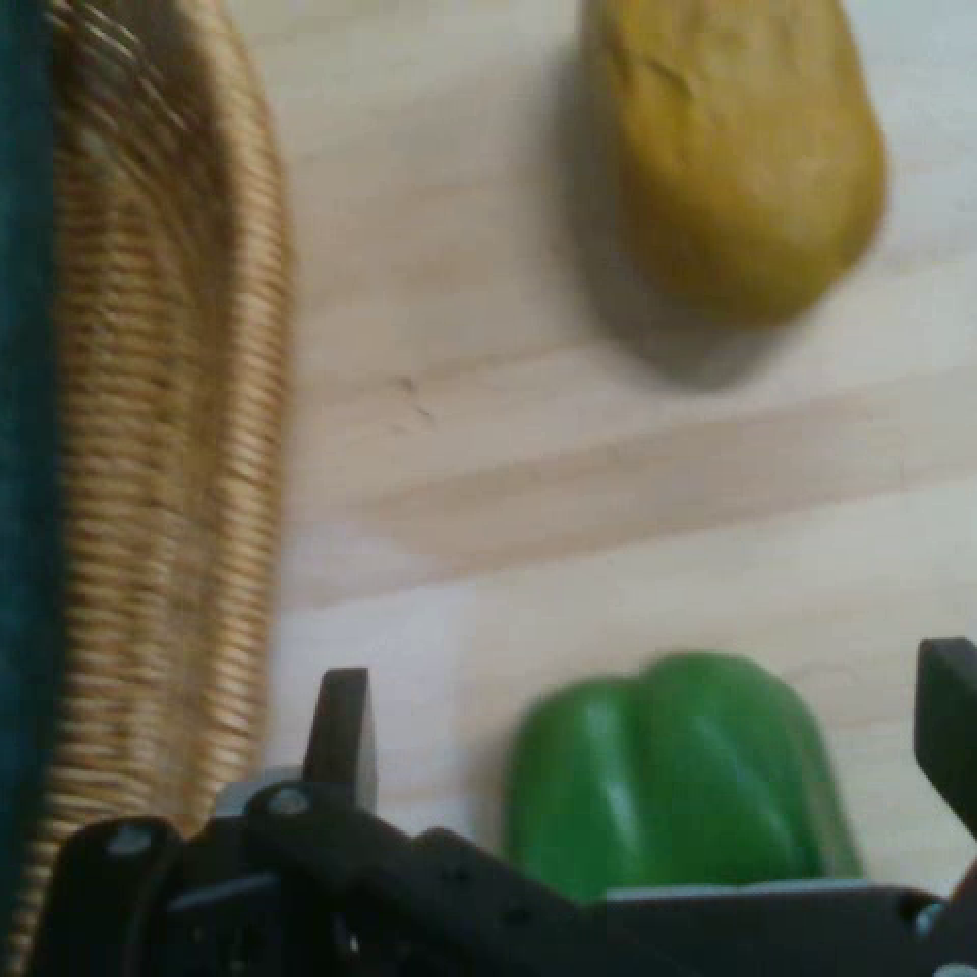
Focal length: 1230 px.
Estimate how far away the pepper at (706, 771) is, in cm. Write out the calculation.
Real size ≈ 6.7 cm
Edge pixels: (504, 788), (829, 761)
Size in pixels = √((829 − 504)² + (788 − 761)²) = 326 px
Distance from the camera = focal length × real size ÷ size in pixels = 1230 × 6.7 ÷ 326 = 25.3 cm
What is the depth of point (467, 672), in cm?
28.9
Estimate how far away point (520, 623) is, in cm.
28.9
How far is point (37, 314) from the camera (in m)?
0.256
